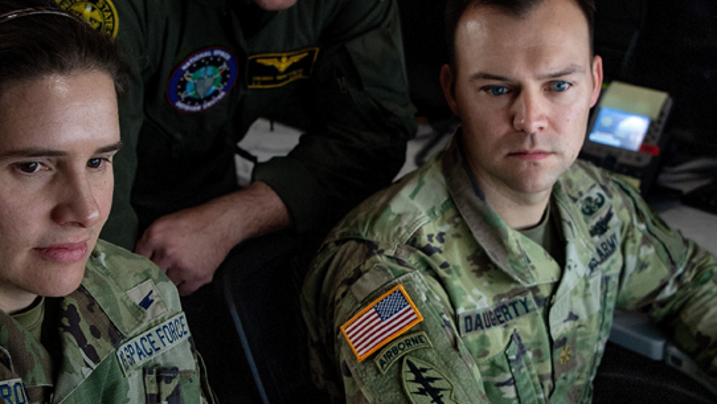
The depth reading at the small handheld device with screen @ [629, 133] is 225cm.
